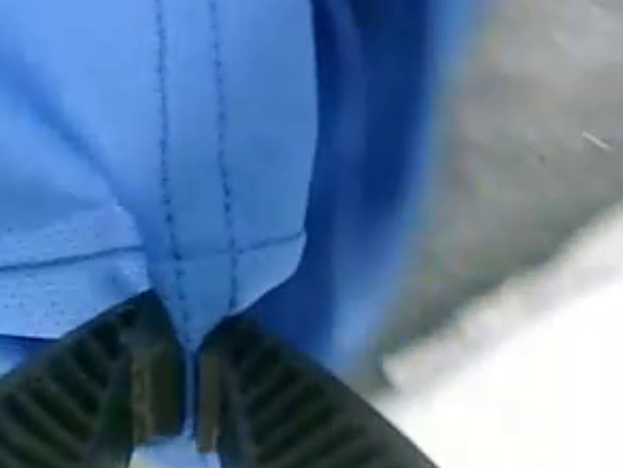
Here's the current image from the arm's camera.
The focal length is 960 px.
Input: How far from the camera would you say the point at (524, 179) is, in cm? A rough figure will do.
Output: 20 cm
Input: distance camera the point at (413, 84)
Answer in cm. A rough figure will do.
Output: 17 cm
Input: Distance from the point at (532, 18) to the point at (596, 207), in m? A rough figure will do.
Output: 0.04 m
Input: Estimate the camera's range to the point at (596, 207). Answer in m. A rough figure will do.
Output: 0.21 m
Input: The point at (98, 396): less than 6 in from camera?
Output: yes
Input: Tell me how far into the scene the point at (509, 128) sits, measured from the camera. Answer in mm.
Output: 196 mm
